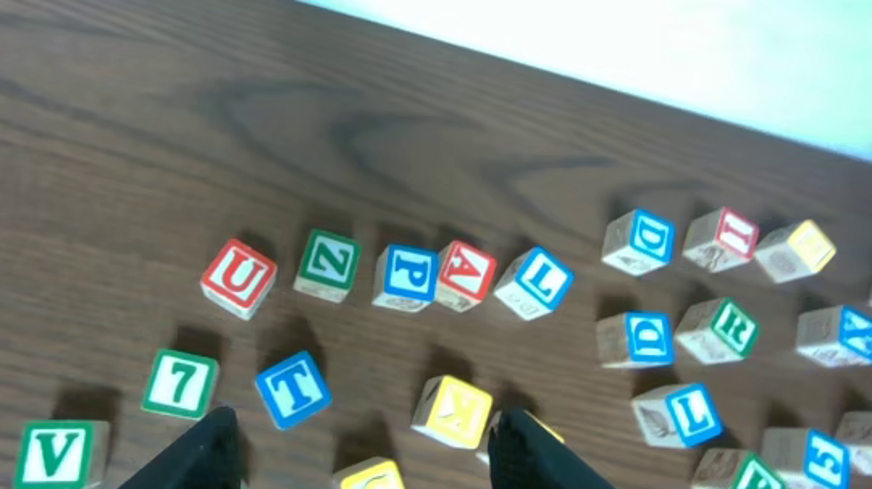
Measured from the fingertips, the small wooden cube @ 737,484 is 31.5cm away.
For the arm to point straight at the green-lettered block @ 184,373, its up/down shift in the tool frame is 9.5cm down.
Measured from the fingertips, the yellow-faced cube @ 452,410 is 19.7cm away.
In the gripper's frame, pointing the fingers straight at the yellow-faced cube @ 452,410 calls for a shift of 4.9cm right and 12.6cm down.
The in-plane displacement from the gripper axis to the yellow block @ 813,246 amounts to 32.0cm right and 8.6cm down.
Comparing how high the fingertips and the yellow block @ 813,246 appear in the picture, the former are lower.
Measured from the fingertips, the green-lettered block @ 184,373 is 18.7cm away.
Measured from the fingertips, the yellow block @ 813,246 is 42.3cm away.
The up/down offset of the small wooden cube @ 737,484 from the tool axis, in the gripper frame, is 18.0cm down.
